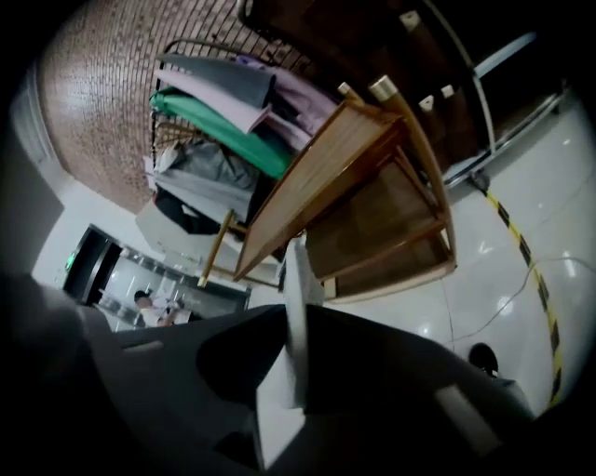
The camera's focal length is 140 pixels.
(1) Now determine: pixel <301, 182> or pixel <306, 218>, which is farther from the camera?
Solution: pixel <301, 182>
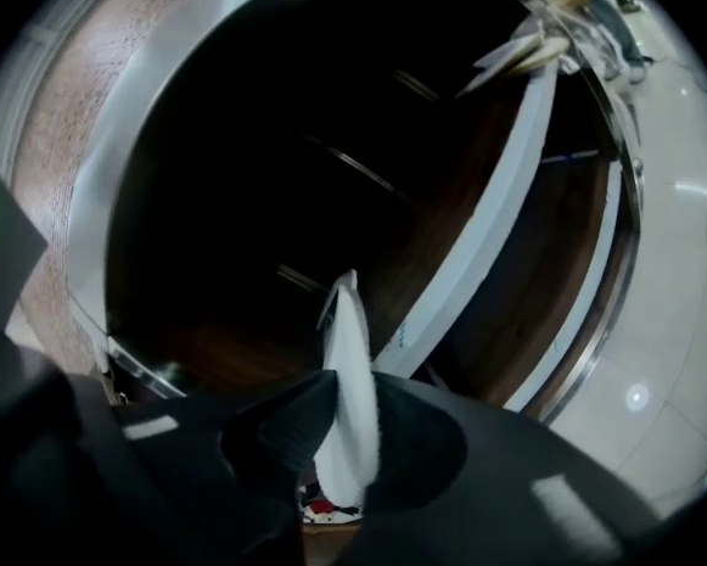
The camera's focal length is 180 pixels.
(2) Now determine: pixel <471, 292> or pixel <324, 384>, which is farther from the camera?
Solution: pixel <471, 292>
